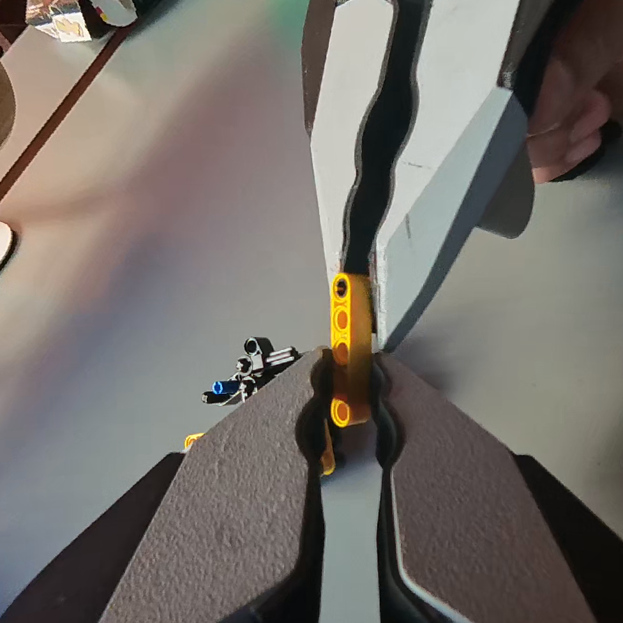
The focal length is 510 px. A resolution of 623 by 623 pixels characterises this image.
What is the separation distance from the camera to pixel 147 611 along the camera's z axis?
0.063m

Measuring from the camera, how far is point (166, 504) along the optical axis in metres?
0.082

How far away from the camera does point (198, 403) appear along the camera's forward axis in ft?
0.802

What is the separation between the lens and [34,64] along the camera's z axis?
555 millimetres

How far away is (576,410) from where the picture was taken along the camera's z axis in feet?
0.570

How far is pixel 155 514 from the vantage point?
0.080m

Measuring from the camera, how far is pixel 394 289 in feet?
0.428

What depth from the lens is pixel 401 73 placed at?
15.3cm

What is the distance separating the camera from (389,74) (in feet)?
0.491
